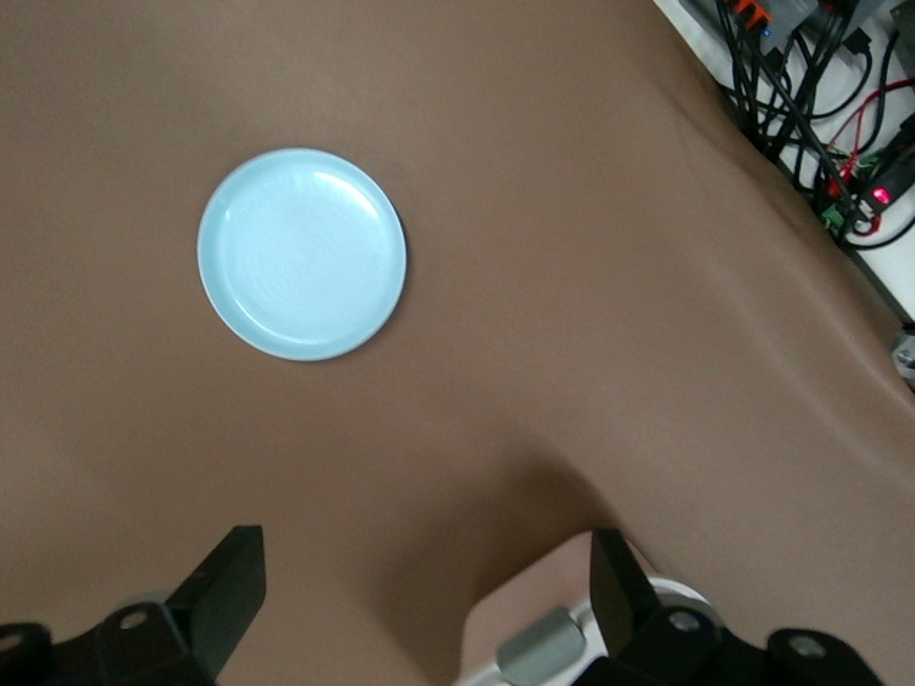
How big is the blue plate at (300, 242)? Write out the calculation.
Real size ~ 18.7 cm
Edges: (301, 149), (301, 359)
Apparent size = 359 - 149 = 210 px
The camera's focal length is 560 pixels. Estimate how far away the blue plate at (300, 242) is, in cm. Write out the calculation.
Depth = focal length * real size / apparent size = 560 * 18.7 / 210 = 49.9 cm
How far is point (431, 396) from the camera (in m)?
0.532
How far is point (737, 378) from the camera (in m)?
0.536
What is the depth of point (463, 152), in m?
0.503
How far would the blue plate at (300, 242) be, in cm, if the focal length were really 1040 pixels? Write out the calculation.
Depth = focal length * real size / apparent size = 1040 * 18.7 / 210 = 92.6 cm
